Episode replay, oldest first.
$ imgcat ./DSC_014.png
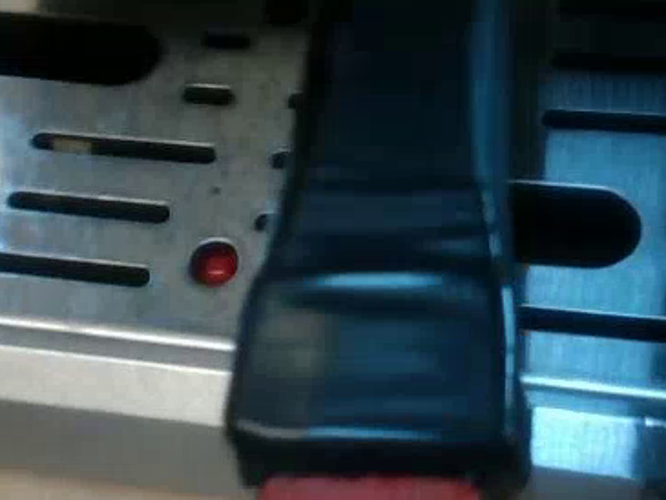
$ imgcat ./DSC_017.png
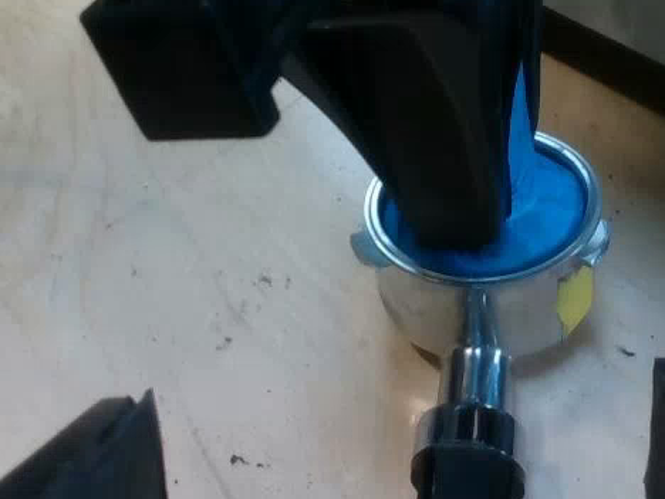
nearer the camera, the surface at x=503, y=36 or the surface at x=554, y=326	the surface at x=503, y=36
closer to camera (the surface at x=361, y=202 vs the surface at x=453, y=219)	the surface at x=453, y=219
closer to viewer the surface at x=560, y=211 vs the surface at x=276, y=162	the surface at x=560, y=211
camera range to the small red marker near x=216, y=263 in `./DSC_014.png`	23 centimeters
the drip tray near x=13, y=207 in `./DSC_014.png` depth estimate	24 centimeters
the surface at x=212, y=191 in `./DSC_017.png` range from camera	29 centimeters
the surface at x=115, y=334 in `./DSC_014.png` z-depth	22 centimeters
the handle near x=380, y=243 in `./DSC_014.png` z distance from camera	11 centimeters
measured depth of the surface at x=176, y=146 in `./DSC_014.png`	25 centimeters
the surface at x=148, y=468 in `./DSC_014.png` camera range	23 centimeters
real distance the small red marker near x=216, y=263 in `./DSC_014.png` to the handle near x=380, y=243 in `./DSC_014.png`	12 centimeters
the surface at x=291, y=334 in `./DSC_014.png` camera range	10 centimeters
